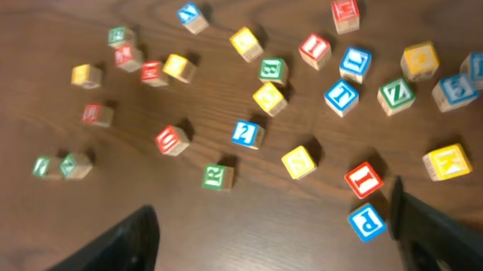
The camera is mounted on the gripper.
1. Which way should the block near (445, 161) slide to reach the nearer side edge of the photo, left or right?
right
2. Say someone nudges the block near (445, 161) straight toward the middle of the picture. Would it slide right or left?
left
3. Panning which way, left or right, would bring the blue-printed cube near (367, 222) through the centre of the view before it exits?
right
